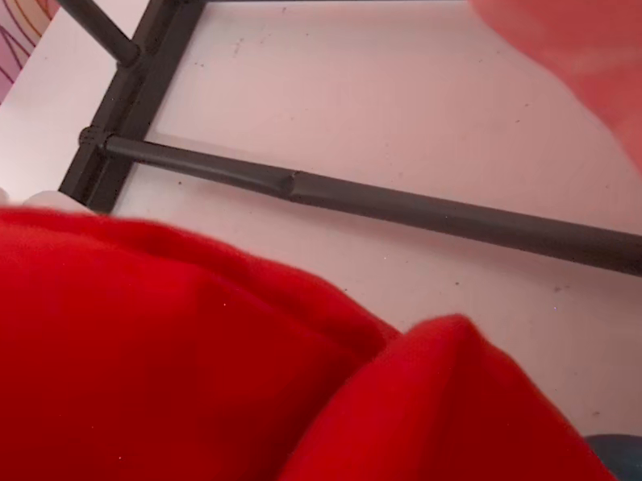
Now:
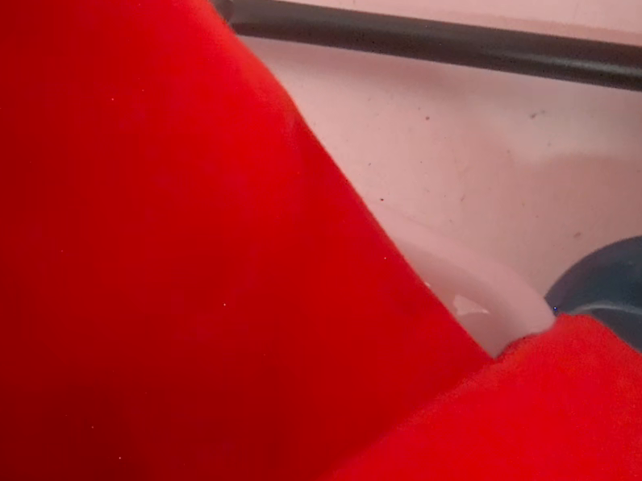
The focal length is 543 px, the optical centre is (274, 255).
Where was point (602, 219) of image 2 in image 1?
[621, 398]
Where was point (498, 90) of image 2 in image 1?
[524, 262]
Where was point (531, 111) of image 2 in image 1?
[554, 284]
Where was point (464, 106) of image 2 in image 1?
[490, 275]
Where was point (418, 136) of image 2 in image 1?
[447, 299]
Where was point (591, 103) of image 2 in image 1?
[614, 280]
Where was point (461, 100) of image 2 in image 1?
[488, 269]
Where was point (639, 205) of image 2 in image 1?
out of view
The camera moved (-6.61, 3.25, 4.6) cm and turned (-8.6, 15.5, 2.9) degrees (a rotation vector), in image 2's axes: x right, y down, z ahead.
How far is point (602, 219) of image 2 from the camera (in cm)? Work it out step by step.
Same point in image 1: (621, 398)
Lens distortion: small, but non-square pixels can throw off triangulation
Estimated depth ≈ 26.8 cm
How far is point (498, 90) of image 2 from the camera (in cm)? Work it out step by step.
Same point in image 1: (524, 262)
Lens distortion: small, but non-square pixels can throw off triangulation
Estimated depth ≈ 29.2 cm
